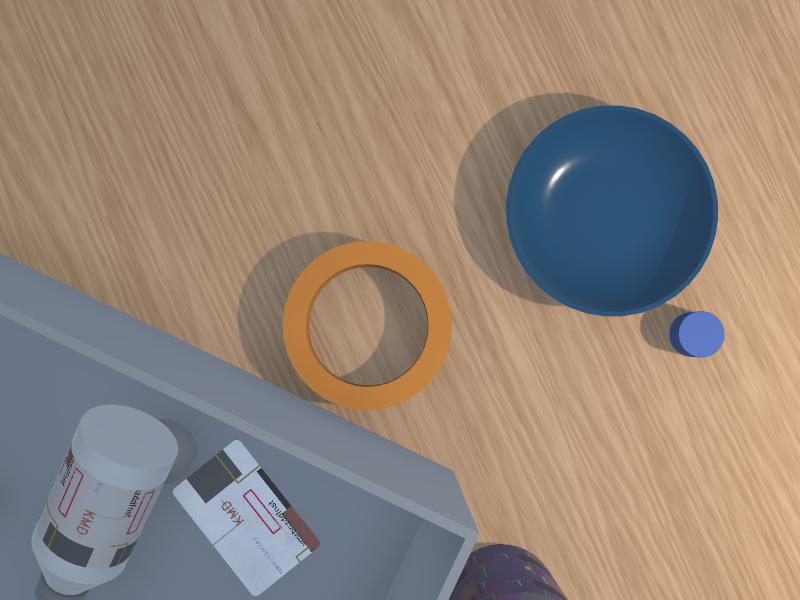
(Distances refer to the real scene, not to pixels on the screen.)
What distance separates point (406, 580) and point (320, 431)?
0.376 feet

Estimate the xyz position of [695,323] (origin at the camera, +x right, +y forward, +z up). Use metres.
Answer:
(0.183, 0.647, -0.015)

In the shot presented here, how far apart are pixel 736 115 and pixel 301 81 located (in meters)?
0.282

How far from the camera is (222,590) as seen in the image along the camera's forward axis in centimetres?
65.9

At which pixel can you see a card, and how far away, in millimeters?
(246, 517), 660 millimeters

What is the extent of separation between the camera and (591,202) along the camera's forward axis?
0.668m

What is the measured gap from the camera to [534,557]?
2.117 feet

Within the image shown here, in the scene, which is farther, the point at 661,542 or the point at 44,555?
the point at 661,542

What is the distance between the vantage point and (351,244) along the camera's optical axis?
647 millimetres

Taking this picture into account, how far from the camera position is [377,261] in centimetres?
64.7

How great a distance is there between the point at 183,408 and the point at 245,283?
0.089 meters

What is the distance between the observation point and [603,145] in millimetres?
666

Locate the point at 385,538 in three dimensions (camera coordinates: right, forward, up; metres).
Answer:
(-0.009, 0.661, -0.151)

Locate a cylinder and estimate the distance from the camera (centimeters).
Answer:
[697,334], 64.6 centimeters

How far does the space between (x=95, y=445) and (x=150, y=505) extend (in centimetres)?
5.2

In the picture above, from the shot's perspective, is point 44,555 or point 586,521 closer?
point 44,555

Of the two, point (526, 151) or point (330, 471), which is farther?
point (526, 151)

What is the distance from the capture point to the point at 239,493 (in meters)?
0.661

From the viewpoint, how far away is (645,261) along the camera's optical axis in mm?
665
